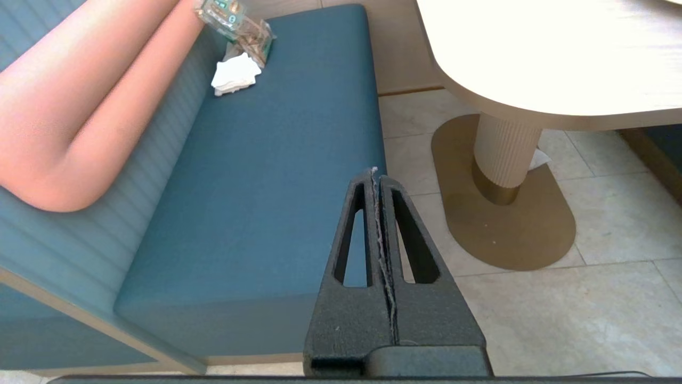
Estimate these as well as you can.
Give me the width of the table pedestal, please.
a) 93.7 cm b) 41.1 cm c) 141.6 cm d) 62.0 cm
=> b
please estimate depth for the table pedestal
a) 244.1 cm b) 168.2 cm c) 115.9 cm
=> c
